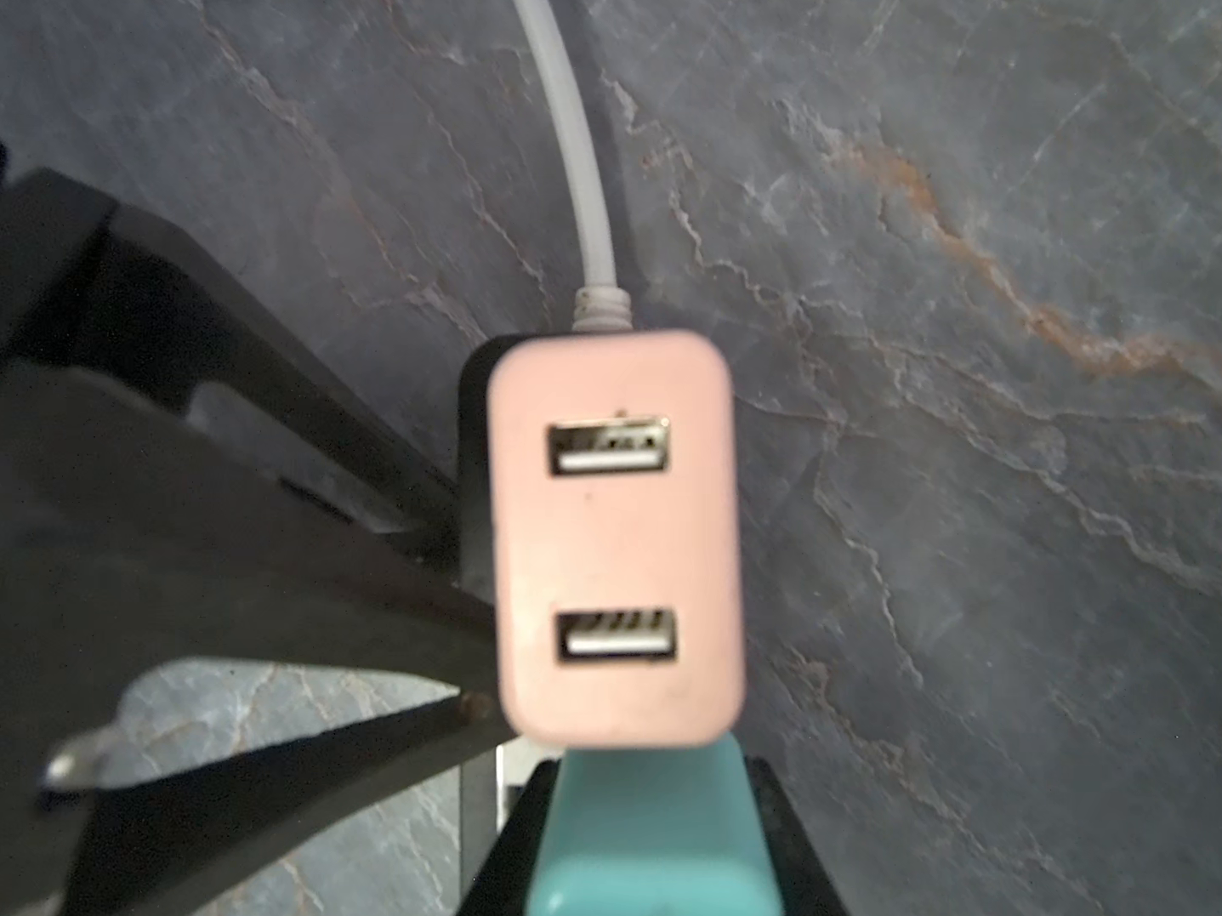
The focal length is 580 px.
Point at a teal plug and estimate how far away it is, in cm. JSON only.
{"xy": [651, 909], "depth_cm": 5.6}
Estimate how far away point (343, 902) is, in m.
0.139
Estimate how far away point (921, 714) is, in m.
0.130
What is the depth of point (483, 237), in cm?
13.9
